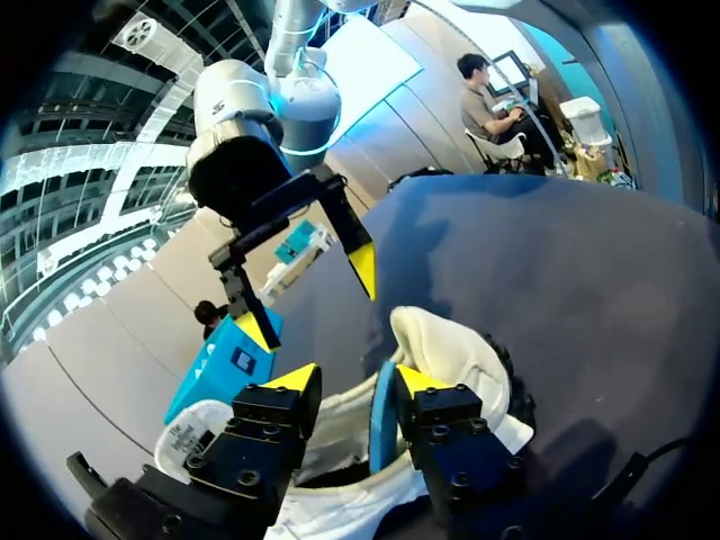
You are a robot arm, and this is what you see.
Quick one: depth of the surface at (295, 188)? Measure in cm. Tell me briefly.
Seen from the camera, the surface at (295, 188) lies at a depth of 17.4 centimeters.
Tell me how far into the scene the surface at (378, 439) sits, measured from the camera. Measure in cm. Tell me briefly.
The camera sees the surface at (378, 439) at a depth of 8.7 centimeters.
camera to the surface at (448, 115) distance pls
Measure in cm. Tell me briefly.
The surface at (448, 115) has a depth from the camera of 159.0 centimeters.
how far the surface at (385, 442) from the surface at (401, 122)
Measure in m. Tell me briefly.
Going straight from the surface at (385, 442) to the surface at (401, 122) covers 2.179 meters.
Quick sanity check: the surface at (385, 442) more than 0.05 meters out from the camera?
Yes.
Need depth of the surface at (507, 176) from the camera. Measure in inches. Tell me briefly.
In camera coordinates, the surface at (507, 176) has a depth of 13.8 inches.
